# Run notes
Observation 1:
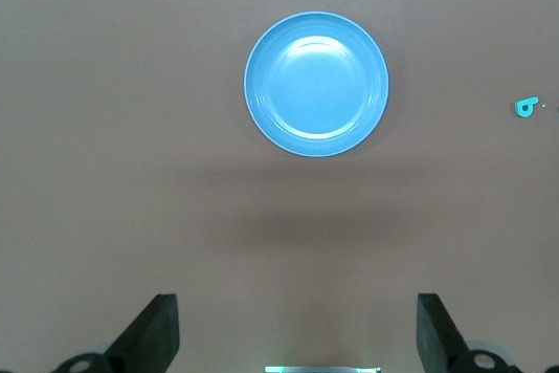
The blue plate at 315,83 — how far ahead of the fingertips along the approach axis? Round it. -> 42 cm.
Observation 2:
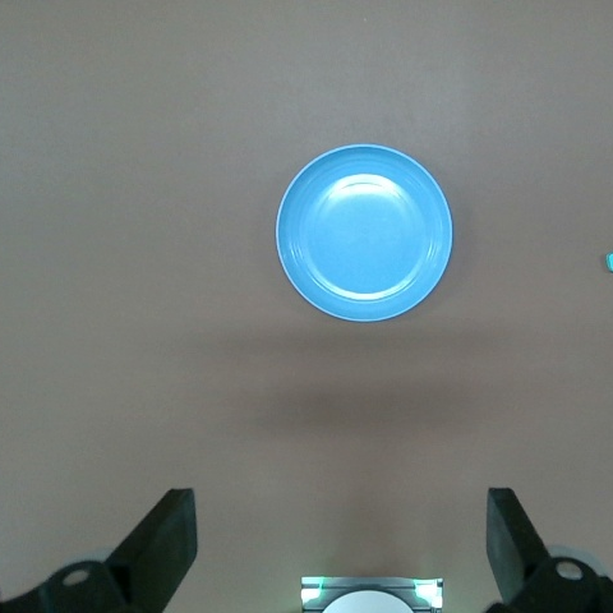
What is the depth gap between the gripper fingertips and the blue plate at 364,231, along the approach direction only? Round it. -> 42 cm.
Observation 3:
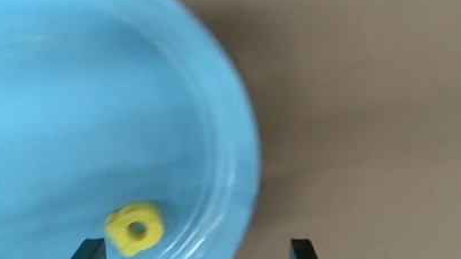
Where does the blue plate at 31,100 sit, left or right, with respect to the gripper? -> Left.
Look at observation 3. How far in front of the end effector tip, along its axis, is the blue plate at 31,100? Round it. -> 3 cm.
